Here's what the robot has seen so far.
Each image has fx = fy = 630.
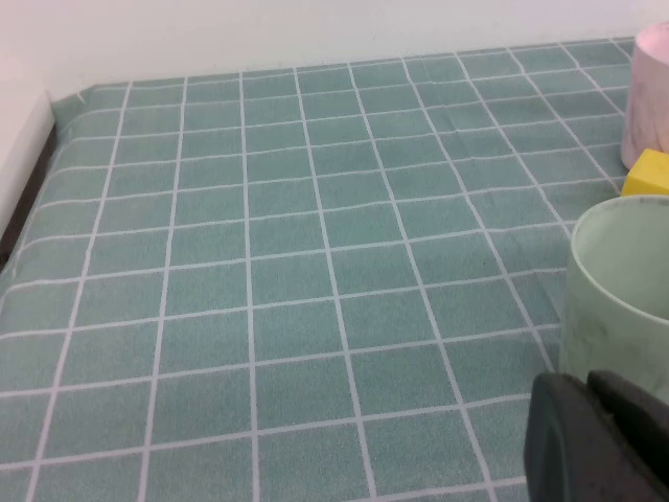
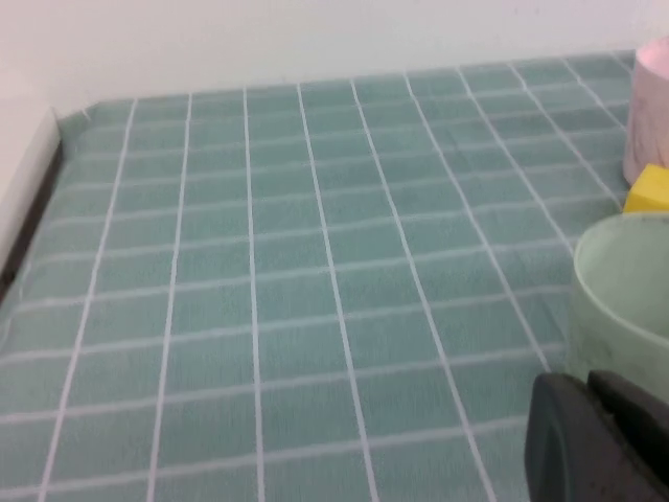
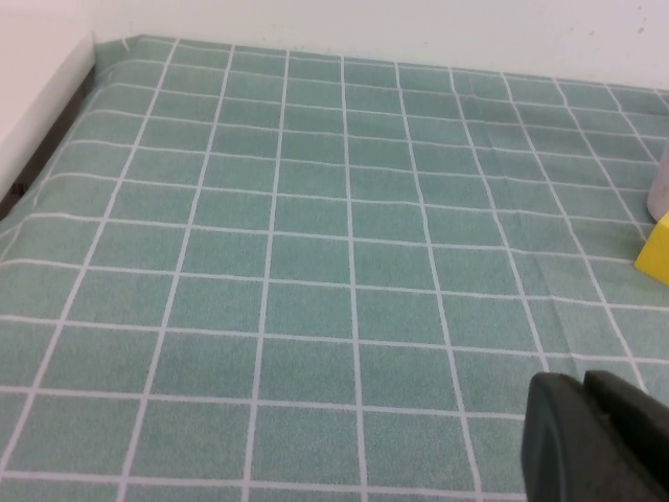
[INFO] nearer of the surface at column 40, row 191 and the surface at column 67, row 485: surface at column 67, row 485
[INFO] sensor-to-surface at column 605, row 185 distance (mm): 473
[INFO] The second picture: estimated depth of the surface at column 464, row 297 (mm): 368
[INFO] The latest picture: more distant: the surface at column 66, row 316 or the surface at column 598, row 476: surface at column 66, row 316
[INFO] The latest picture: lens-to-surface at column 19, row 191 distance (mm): 449
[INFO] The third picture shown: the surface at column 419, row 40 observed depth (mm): 592
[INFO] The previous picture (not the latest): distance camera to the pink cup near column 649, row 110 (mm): 394
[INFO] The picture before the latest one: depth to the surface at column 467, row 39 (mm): 600
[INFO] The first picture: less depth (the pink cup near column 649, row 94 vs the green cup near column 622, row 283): green cup
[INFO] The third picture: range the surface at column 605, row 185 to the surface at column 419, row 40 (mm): 226
